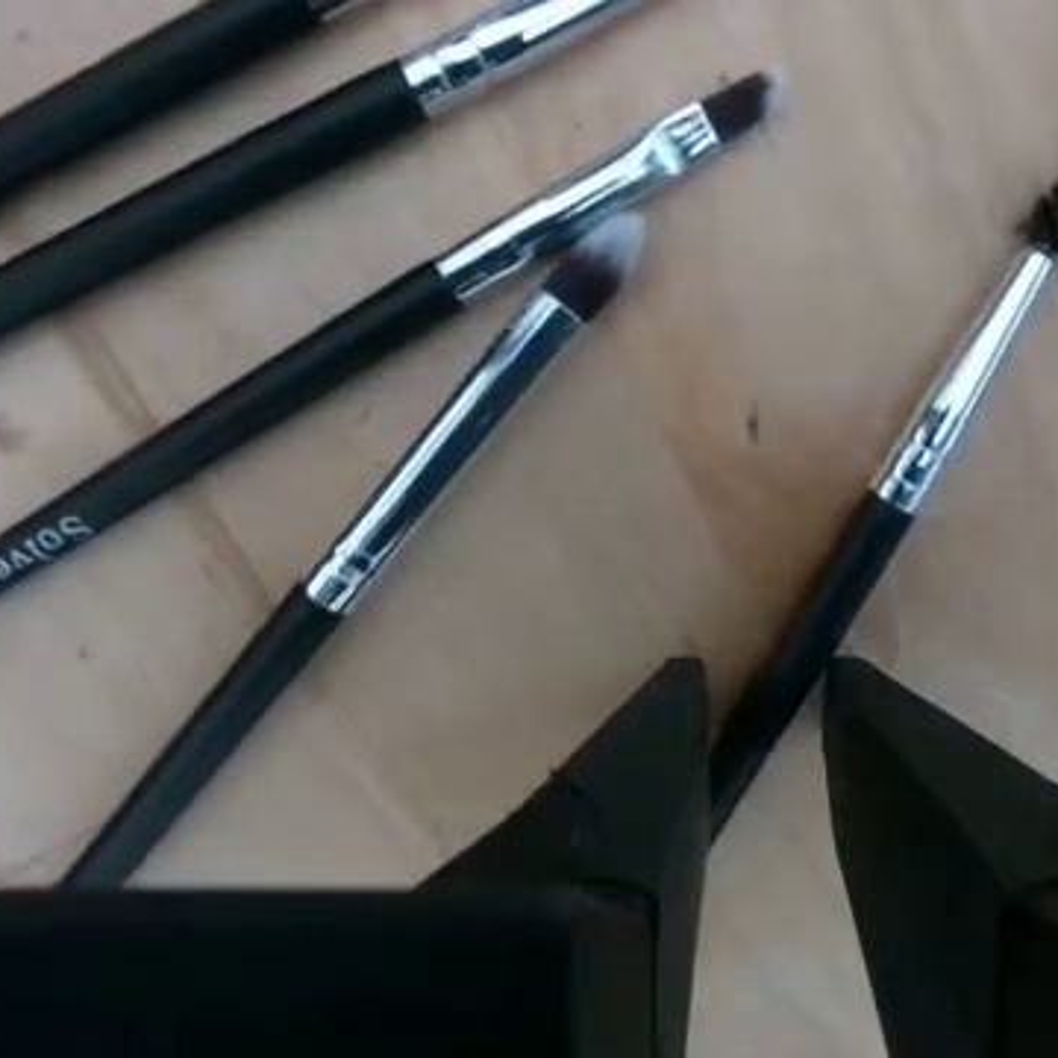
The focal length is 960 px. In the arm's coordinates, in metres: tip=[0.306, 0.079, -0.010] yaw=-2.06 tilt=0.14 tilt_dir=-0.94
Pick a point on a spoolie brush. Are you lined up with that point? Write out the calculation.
Spoolie brush: at (968, 360)
Spot straight below the gripper: (760, 696)
Offset right in the image ~ 0.022 m
Offset up in the image ~ 0.038 m
Image right, in the arm's axes = (cos(yaw), sin(yaw)) = (cos(-2.06), sin(-2.06)) = (-0.470, -0.883)
Image up, in the arm's axes = (-sin(yaw), cos(yaw)) = (0.883, -0.470)
Move = offset right * image right + offset up * image up = 0.022 * (-0.470, -0.883) + 0.038 * (0.883, -0.470) = (0.023, -0.037) m
Goal = tip + move = (0.306, 0.079) + (0.023, -0.037) = (0.329, 0.042) m
Length of the move = sqrt(0.023**2 + (-0.037)**2) = 0.044 m
Lined up (within 0.02 m)? 0.044 >= 0.02, so no
